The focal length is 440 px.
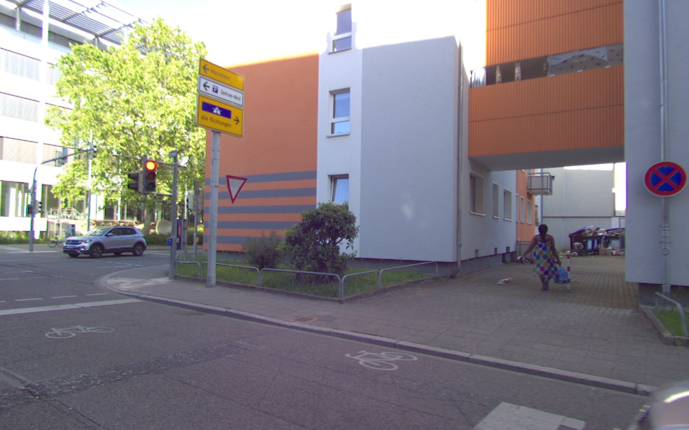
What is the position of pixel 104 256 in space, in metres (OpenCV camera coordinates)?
(-11.72, 1.97, 20.90)

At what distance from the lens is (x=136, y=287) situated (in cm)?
1117

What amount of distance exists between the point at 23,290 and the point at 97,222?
111ft

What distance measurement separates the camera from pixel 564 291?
1057 cm

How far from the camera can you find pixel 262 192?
52.4ft

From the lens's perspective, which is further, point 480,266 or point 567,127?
point 480,266

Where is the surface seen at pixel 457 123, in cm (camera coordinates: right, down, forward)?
(329, -259, 1309)

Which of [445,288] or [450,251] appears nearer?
[445,288]

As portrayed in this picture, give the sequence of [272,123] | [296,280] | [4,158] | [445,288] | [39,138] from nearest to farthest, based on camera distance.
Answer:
1. [296,280]
2. [445,288]
3. [272,123]
4. [4,158]
5. [39,138]

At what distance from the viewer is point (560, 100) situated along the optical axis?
1289 cm

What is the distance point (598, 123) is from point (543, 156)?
1.85 metres

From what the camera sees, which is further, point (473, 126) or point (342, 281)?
point (473, 126)

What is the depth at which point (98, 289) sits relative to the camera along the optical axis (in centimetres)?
1082

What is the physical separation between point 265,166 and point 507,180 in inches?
436

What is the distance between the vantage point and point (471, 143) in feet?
46.1

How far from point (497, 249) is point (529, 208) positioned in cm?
1108

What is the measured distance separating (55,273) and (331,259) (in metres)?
10.00

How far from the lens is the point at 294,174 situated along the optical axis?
603 inches

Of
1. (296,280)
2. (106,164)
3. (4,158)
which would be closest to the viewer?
(296,280)

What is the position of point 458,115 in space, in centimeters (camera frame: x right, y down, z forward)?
(331, -283, 1312)

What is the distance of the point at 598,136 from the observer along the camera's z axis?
40.8ft

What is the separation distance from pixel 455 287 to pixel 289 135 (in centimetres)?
785

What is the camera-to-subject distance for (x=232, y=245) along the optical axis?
54.4 feet
